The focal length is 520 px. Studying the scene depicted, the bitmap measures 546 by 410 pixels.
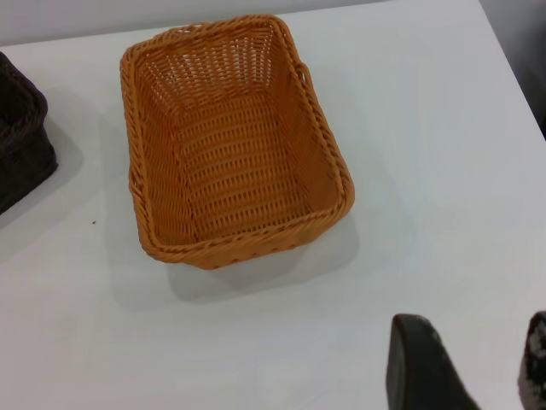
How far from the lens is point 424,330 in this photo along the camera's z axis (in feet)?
0.373

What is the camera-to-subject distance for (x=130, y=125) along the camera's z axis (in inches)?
20.41

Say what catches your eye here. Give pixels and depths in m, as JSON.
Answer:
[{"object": "black basket", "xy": [21, 137], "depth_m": 0.532}, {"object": "brown basket", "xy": [231, 141], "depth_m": 0.600}]

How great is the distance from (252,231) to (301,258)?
0.086 meters

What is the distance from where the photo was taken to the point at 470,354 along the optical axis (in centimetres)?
45.9

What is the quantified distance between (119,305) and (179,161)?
17.4 cm

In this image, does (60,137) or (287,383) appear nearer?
(287,383)

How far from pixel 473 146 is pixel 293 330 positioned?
286 millimetres

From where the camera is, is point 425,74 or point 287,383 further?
point 425,74

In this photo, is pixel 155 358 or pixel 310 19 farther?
pixel 310 19

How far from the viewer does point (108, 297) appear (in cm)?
51.7

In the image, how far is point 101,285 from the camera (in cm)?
52.5

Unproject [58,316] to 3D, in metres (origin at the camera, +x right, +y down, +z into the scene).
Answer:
(-0.205, 0.105, 0.512)

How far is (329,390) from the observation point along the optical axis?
45.3 centimetres

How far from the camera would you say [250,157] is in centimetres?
58.5

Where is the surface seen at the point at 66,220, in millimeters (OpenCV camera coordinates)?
(-219, 12, 569)

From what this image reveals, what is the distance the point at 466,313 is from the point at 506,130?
0.226m

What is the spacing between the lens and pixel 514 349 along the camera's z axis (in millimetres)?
458
